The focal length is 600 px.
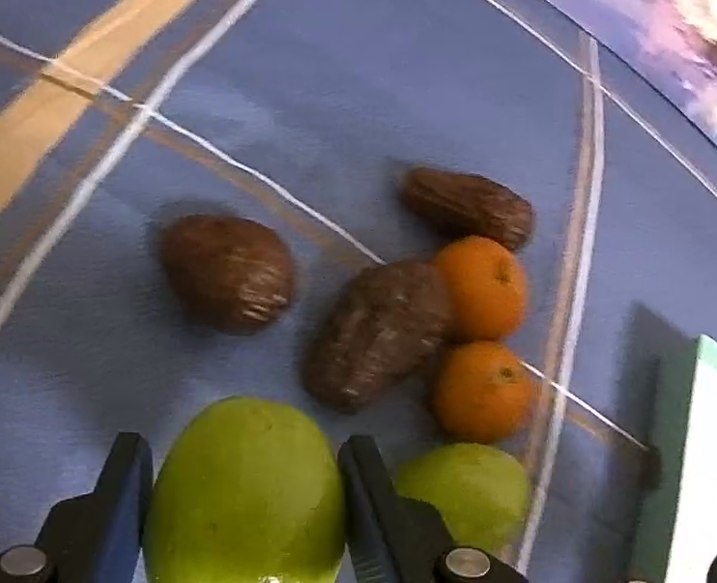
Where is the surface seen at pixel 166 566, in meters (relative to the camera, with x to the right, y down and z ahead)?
(-0.031, 0.048, 0.091)

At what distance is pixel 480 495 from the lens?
0.170 meters

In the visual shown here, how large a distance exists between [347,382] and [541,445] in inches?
3.80

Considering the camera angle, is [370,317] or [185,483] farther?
[370,317]

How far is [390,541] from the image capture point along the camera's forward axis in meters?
0.081

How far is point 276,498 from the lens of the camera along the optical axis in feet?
0.310

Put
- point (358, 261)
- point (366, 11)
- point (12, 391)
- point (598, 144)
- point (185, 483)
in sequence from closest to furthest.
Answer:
point (185, 483) < point (12, 391) < point (358, 261) < point (366, 11) < point (598, 144)

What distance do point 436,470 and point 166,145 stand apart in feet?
0.479

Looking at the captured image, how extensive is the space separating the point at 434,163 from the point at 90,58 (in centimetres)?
15.3

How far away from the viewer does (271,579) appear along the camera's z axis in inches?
3.51

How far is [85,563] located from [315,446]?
48 mm

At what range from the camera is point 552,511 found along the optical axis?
0.218m

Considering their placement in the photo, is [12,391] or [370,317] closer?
[12,391]

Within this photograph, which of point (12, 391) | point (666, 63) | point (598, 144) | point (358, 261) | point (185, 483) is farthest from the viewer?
point (666, 63)

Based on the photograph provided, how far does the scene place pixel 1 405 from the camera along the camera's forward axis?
0.146m

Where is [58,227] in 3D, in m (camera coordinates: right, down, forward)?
(-0.097, -0.021, 0.174)

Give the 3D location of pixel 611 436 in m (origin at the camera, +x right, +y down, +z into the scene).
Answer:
(0.117, 0.064, 0.247)

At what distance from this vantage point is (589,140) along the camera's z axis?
0.326m

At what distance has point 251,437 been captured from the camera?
0.332 ft

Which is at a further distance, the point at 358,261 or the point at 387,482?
the point at 358,261

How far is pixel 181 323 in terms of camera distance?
181mm

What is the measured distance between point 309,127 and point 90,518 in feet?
0.623

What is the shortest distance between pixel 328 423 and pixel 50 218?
114mm
